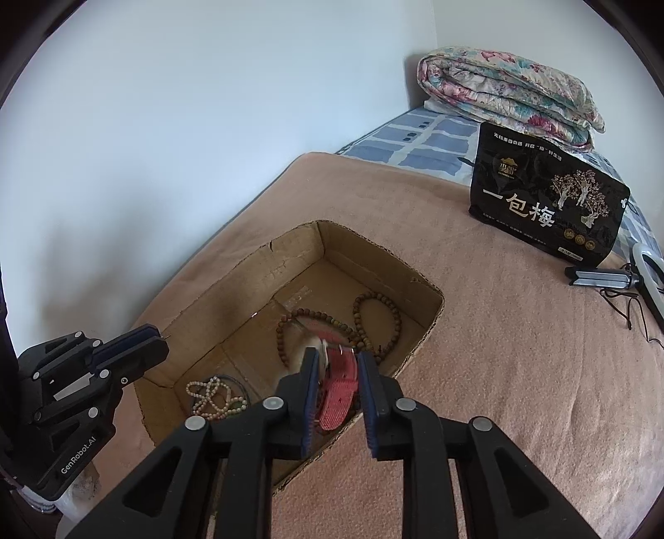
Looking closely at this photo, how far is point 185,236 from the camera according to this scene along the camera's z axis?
0.353 meters

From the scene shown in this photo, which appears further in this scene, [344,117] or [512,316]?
[344,117]

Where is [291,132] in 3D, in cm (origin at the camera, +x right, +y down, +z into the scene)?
(-8.6, -31.4, 43.9)

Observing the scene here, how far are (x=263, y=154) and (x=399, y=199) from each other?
260mm

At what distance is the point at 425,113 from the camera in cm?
74.4

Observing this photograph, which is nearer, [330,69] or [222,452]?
[222,452]

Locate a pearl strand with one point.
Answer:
(212, 394)

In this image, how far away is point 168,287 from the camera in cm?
32.6

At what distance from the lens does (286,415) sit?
0.073 meters

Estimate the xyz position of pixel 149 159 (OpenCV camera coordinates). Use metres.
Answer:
(-0.253, -0.176, 0.246)

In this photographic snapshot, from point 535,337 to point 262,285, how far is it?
12.18 inches

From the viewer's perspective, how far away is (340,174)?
437 millimetres

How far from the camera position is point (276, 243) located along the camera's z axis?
0.848 feet

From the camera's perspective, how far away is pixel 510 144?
22.8cm

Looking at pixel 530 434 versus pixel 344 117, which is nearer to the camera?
pixel 530 434

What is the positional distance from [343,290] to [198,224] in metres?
0.270

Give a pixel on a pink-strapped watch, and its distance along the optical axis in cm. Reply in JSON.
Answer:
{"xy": [340, 382], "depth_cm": 12.9}

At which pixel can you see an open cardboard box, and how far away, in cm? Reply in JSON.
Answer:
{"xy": [372, 248], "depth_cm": 23.7}

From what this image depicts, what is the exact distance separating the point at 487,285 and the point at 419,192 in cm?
20.1

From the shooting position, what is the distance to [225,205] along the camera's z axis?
0.395 metres
